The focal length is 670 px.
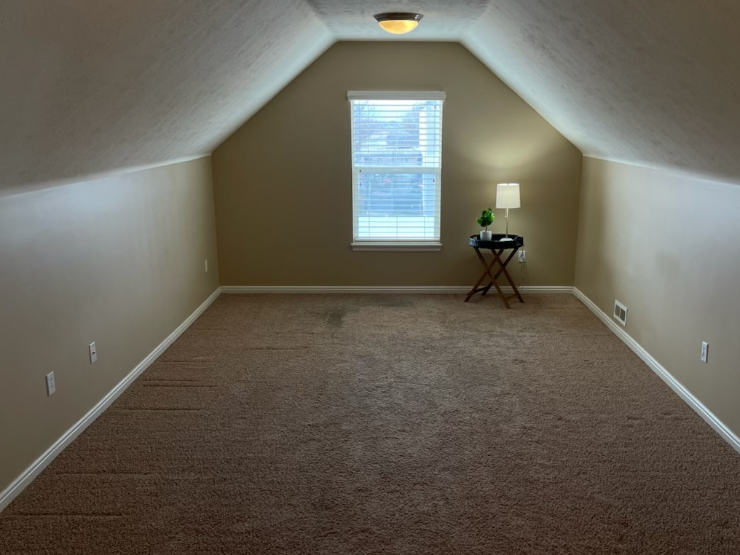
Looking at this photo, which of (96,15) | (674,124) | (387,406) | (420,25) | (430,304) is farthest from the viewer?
(430,304)

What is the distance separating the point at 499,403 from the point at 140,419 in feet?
6.62

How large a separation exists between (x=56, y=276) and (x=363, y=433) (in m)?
1.72

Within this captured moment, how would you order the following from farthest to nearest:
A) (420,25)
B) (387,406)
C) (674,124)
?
(420,25)
(387,406)
(674,124)

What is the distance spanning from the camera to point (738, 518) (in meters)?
2.67

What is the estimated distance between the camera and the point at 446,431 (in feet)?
11.5

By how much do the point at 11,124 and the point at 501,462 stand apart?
249 cm

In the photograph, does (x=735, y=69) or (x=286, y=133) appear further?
(x=286, y=133)

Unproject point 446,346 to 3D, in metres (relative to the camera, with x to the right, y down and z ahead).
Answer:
(0.56, 0.50, 4.83)

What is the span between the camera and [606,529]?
8.57 feet

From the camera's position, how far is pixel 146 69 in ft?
9.62

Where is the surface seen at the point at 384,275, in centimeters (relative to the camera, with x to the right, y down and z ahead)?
(14, -2, 634)

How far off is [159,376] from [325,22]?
8.83 feet

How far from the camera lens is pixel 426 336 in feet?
16.6

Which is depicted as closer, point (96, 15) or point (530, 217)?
point (96, 15)

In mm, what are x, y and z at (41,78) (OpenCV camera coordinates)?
(-1090, -661, 2261)

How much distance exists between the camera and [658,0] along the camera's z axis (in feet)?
7.44

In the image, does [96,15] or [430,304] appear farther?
[430,304]

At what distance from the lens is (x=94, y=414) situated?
3.66 m

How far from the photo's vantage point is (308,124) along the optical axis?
6036 millimetres

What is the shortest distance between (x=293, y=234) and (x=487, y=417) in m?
3.17

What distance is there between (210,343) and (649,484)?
3178 mm

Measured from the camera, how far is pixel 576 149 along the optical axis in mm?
6016
